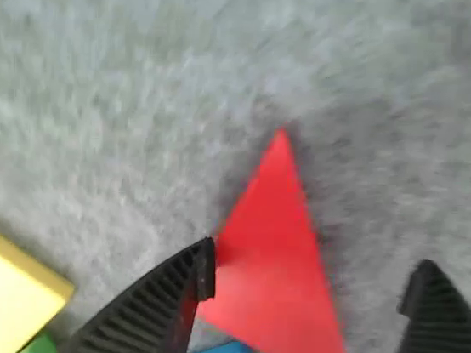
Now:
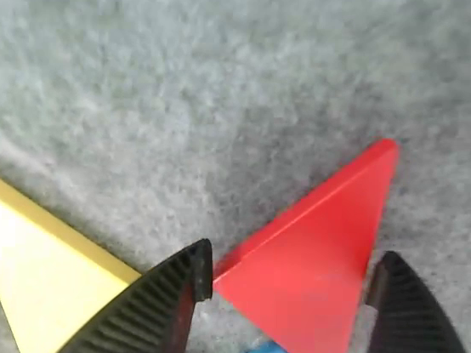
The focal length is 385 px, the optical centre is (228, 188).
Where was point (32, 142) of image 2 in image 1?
out of view
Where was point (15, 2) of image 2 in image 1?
out of view
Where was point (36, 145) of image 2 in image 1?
out of view
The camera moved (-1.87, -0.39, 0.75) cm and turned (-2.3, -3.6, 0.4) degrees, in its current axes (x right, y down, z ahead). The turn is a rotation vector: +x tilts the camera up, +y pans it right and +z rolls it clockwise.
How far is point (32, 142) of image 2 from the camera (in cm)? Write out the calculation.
In image 1: out of view, so can't triangulate
Depth by eye ≈ 11.1 cm
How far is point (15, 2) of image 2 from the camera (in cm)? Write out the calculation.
In image 1: out of view, so can't triangulate
Depth by eye ≈ 9.4 cm
